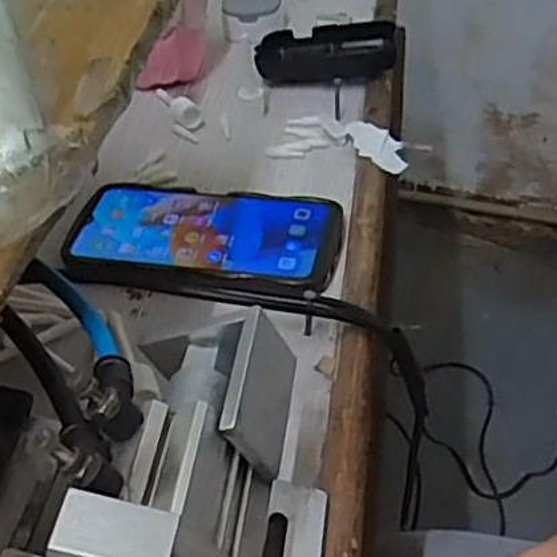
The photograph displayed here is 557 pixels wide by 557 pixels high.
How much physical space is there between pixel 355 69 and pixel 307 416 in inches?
13.45

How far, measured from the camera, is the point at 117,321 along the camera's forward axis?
446 mm

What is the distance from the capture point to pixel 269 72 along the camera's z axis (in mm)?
647

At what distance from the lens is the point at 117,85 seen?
34.3 cm

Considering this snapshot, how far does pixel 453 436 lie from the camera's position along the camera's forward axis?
4.057 ft

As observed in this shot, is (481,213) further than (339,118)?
Yes

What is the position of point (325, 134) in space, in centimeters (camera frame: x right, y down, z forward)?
(3.4, -10.5, 57.2)

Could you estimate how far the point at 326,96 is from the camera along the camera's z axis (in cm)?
61.1

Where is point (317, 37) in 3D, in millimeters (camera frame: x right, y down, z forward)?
(32, -200, 651)

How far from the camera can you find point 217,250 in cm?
47.2

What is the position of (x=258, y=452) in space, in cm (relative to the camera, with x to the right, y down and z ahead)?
(-0.7, 6.5, 28.6)

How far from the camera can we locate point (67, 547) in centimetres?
22.6

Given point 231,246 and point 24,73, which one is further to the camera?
point 231,246

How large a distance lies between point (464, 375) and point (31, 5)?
1116mm

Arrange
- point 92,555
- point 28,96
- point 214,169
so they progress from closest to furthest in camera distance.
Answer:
point 92,555 → point 28,96 → point 214,169

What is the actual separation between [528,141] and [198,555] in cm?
131.1

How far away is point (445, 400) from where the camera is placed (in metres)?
1.312

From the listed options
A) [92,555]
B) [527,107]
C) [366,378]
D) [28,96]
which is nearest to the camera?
[92,555]

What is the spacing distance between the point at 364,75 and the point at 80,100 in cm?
34.4

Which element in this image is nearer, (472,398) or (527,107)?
(472,398)

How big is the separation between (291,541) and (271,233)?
0.711ft

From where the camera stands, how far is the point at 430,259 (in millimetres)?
1518

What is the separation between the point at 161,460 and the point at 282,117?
388 mm
